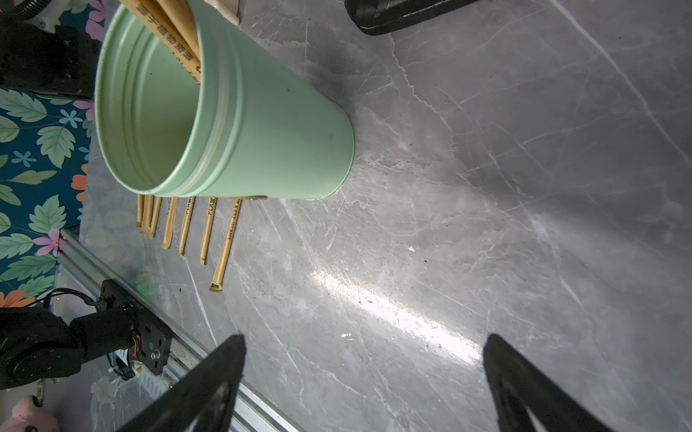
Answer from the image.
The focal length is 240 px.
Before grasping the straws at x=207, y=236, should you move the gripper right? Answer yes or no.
no
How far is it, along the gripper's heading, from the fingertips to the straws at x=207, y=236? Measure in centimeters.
22.2 cm
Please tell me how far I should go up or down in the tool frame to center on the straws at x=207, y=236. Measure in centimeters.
down 9.4 cm
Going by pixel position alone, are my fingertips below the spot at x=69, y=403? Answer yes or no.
no
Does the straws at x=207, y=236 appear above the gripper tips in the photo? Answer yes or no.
yes
